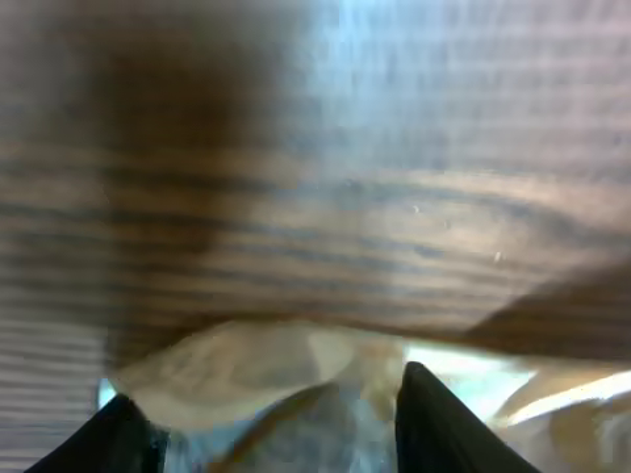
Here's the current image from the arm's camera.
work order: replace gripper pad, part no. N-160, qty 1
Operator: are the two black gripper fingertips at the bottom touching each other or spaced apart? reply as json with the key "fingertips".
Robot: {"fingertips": "spaced apart"}
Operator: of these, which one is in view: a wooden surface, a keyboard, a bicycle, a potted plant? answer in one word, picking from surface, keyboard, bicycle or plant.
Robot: surface
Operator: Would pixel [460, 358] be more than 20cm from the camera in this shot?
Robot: no
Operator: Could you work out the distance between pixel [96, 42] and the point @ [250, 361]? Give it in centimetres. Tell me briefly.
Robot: Close to 7.6cm.
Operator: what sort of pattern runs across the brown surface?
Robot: it has dark, streaky wood-grain lines running across it.
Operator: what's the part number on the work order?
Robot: the part number is N-160.
